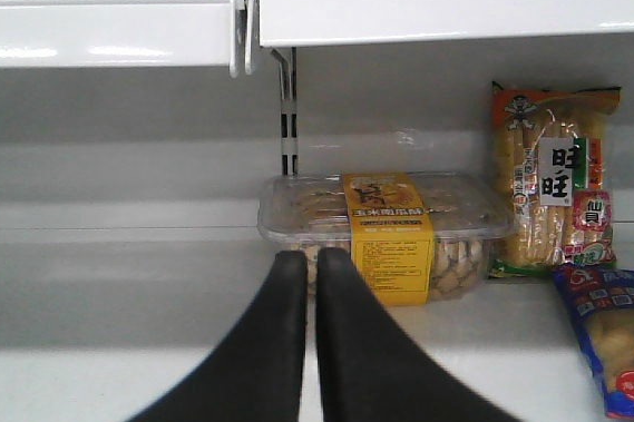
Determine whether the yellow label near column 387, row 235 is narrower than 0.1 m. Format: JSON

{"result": true}

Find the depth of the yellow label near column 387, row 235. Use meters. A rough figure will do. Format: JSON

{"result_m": 0.49}

